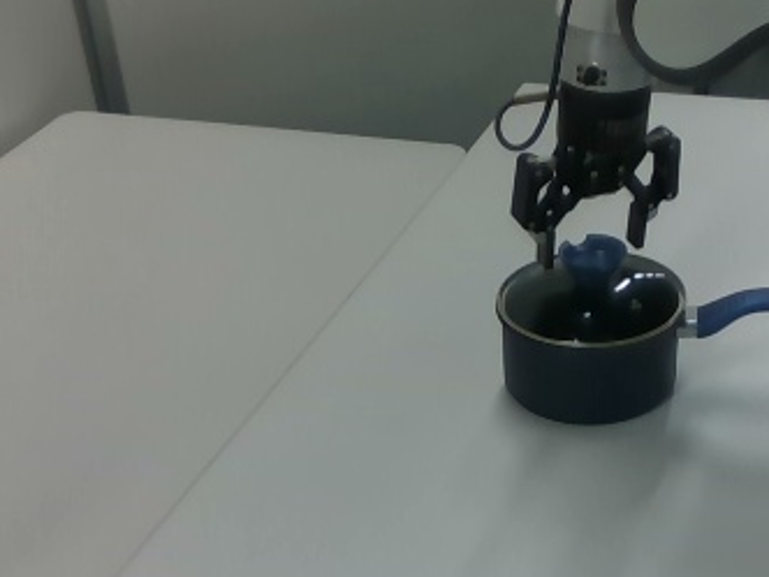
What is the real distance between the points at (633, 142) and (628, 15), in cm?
17.8
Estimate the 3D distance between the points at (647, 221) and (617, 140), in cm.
12.1
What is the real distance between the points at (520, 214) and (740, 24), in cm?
29.5
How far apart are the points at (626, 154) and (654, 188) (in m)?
0.059
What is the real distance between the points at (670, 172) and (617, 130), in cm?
9.8
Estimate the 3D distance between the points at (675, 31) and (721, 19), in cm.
3.1
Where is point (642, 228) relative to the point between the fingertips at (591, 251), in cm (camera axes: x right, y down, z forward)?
4.4, -1.9, -0.8
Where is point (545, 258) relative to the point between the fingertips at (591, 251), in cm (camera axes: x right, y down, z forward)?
-4.3, 1.0, -2.4
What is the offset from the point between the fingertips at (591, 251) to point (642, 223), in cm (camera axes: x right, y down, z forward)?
4.3, -2.3, -1.2
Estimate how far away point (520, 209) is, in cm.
119.7
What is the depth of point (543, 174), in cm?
116.1
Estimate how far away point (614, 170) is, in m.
1.187
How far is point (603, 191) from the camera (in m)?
1.197
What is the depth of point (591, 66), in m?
1.092
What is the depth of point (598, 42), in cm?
107.8
